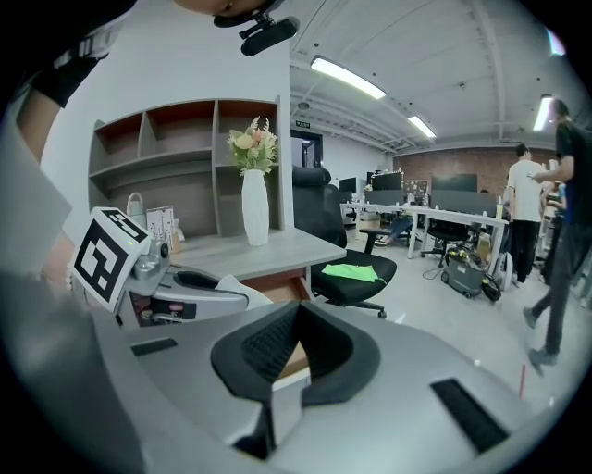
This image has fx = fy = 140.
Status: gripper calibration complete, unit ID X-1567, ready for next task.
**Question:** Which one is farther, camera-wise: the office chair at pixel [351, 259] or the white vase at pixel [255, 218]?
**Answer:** That's the office chair.

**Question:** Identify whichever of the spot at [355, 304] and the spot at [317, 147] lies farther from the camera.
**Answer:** My answer is the spot at [317, 147].

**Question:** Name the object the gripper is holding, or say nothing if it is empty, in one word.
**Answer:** Nothing

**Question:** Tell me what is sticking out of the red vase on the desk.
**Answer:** Flowers, but the vase is white, not red

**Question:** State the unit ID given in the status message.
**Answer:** The unit ID is X-1567.

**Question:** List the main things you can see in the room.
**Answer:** Desk with shelves, vase of flowers, office chairs, green cloth, monitors, people

